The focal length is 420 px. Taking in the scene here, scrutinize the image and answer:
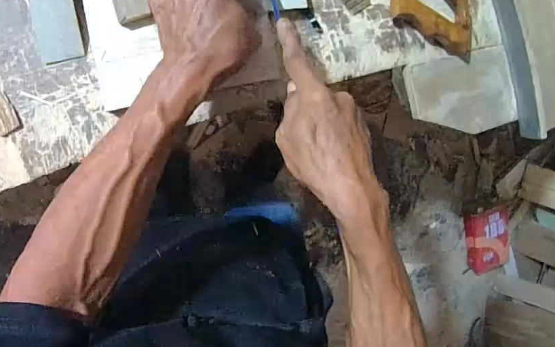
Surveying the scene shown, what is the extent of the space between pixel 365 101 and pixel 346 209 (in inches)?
45.19

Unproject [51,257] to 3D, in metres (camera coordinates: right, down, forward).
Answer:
(-0.145, 0.053, 0.237)

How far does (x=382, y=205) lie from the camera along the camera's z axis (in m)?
0.32

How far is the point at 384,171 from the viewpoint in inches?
57.13

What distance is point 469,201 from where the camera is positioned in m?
1.55

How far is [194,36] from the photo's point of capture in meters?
0.30

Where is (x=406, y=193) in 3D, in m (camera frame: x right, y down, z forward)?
(0.482, 0.067, 1.492)

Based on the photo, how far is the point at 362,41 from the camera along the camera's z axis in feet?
1.46

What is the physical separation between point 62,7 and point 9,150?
15.7 centimetres

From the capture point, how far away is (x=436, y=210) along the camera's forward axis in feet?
5.00

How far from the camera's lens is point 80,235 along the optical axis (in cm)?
24.7

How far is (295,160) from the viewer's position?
33.1cm

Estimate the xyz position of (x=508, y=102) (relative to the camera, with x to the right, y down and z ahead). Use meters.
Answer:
(0.324, -0.101, 0.507)

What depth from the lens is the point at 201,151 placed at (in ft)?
4.13

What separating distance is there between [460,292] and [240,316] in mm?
1578

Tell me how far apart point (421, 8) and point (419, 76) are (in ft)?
0.26

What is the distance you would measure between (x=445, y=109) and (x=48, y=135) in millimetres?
451

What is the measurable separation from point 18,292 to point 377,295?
26.6 cm
